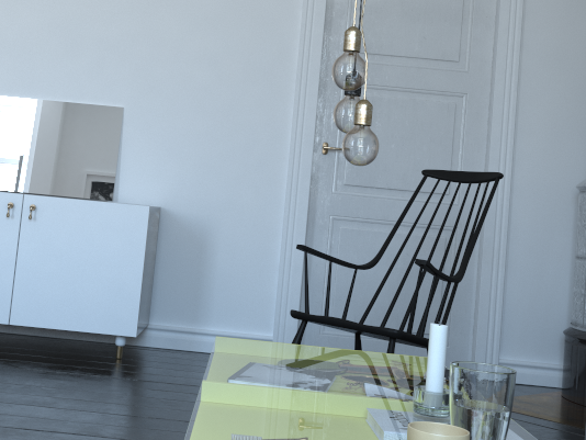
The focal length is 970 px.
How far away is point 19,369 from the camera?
161 inches

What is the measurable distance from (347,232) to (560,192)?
1.14 m

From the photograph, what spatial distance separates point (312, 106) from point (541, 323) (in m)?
1.64

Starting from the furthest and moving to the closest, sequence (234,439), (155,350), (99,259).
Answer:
(234,439), (155,350), (99,259)

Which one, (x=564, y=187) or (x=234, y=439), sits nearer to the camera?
(x=564, y=187)

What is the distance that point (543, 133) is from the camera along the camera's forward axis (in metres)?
5.18

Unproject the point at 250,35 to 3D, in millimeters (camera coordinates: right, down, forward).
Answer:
(-225, -987, 5112)

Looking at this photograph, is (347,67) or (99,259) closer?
(347,67)

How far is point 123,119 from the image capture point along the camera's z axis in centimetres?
509

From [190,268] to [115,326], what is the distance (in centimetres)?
68

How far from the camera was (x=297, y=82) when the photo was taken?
16.7 ft

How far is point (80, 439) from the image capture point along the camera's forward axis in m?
3.04

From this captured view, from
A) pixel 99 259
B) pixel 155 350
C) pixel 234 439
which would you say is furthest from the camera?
pixel 234 439

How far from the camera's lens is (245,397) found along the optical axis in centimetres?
695

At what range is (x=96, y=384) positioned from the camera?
12.9 ft

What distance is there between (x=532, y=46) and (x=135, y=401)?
287 centimetres

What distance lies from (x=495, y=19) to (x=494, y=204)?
100 centimetres

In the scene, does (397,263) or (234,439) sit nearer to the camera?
(397,263)

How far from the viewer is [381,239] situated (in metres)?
5.20

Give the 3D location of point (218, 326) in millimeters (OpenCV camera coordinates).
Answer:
(-390, 551, 5116)

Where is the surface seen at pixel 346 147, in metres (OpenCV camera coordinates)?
(0.11, -0.14, 1.92)

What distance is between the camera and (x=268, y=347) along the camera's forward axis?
633cm

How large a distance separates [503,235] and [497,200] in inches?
7.2
